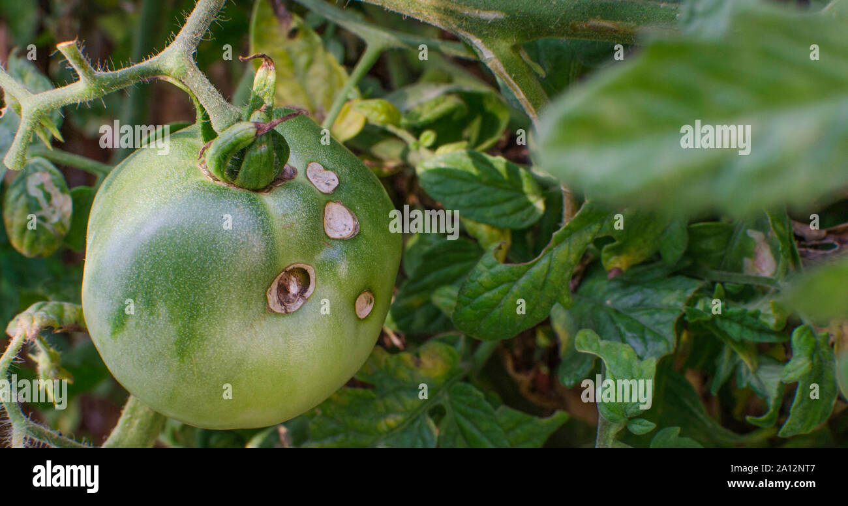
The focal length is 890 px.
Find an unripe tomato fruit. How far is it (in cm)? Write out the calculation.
Pixel: (232, 282)
Edge pixels: (85, 308), (398, 254)
Span in pixels = sqrt((398 - 85)^2 + (308 - 254)^2) = 318 px
Actual span ≈ 7.2 cm
Depth = focal length * actual span / span in pixels = 890 * 7.2 / 318 = 20.2 cm
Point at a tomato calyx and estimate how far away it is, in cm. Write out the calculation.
Pixel: (252, 141)
Edge pixels: (238, 186), (272, 61)
Span in pixels = sqrt((272 - 238)^2 + (186 - 61)^2) = 130 px
Actual span ≈ 2.9 cm
Depth = focal length * actual span / span in pixels = 890 * 2.9 / 130 = 19.9 cm
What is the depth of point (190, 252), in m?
0.20
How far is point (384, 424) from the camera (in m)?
0.27
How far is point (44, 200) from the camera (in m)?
0.27
